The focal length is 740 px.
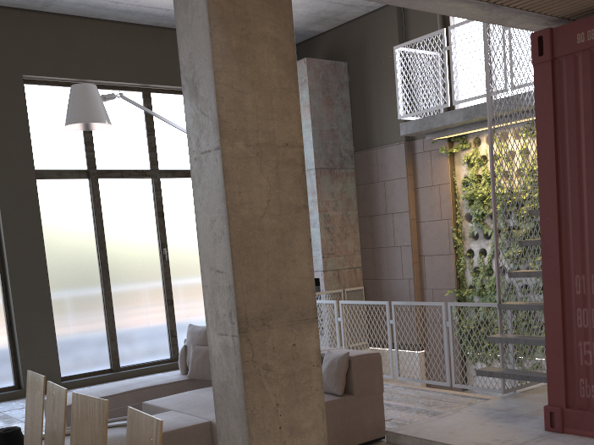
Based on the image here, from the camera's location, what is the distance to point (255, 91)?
401cm

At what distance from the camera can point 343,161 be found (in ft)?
39.2

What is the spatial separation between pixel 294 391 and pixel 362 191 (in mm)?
8122

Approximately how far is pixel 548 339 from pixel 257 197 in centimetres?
300

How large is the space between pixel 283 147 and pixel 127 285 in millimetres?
7671

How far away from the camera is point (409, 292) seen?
11165mm

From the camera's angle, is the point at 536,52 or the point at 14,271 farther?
the point at 14,271

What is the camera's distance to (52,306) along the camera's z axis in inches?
414

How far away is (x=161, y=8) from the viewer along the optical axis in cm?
1092

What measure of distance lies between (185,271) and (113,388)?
14.5 ft

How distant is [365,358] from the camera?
6139mm

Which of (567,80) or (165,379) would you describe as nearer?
(567,80)

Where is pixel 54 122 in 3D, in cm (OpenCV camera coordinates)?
(-336, -135, 1083)

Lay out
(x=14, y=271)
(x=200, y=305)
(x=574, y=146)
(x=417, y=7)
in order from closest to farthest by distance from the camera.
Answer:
(x=417, y=7) → (x=574, y=146) → (x=14, y=271) → (x=200, y=305)

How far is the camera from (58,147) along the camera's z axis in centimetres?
1083

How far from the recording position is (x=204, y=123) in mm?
3972

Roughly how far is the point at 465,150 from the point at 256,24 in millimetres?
6978

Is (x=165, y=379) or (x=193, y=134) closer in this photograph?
(x=193, y=134)

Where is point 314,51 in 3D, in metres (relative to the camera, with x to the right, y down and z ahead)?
(0.30, -2.78, 12.79)

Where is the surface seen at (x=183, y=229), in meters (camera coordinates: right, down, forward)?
(-1.78, 0.13, 11.86)

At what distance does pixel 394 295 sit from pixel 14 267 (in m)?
5.45

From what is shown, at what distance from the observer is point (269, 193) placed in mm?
4011

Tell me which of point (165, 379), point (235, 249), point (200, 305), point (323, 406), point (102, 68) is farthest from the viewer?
point (200, 305)
